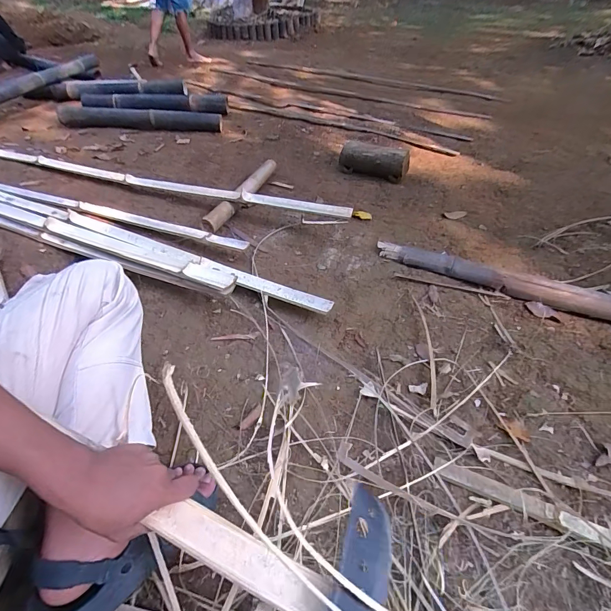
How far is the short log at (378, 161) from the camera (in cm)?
166.5
